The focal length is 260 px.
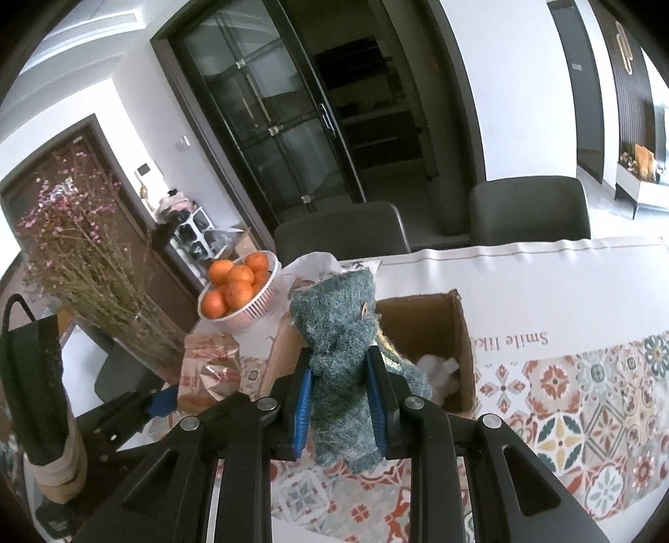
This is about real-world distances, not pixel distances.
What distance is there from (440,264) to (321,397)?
491mm

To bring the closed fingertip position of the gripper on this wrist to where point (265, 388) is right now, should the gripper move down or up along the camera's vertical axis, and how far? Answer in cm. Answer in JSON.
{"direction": "down", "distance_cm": 8.3}

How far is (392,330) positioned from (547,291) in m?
0.33

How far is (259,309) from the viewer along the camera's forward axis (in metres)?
0.58

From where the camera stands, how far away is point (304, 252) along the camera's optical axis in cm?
70.1

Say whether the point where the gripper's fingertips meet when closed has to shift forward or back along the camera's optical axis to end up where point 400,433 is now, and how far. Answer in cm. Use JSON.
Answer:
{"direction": "back", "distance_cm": 6.2}

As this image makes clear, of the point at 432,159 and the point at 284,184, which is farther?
the point at 284,184

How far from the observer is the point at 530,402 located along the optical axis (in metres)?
0.27

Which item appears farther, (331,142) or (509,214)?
(331,142)

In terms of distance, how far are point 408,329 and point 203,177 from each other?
1.75 m

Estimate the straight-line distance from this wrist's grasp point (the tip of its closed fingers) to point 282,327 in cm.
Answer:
22.8

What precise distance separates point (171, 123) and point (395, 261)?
1725mm

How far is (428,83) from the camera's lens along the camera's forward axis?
992mm

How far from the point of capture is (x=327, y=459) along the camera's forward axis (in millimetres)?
107

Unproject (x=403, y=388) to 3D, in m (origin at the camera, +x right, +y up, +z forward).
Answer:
(0.024, -0.037, 0.088)

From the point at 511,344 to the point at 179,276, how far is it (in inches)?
86.90

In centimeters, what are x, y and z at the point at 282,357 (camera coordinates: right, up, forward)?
(-7.4, -9.2, 32.6)

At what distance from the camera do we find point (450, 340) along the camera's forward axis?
333 millimetres

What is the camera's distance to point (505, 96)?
2.456 feet

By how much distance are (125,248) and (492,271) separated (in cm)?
71.9

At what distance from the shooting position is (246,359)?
532 mm

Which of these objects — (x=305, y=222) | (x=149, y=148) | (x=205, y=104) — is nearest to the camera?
(x=305, y=222)

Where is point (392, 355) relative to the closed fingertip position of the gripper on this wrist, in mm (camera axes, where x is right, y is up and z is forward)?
(29, -1, 6)

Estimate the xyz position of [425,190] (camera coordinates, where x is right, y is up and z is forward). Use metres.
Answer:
(0.809, 0.899, 2.164)

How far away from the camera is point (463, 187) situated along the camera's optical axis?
4.512 ft

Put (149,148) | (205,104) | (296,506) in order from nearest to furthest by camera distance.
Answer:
(296,506)
(205,104)
(149,148)

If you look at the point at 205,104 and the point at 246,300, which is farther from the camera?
the point at 205,104
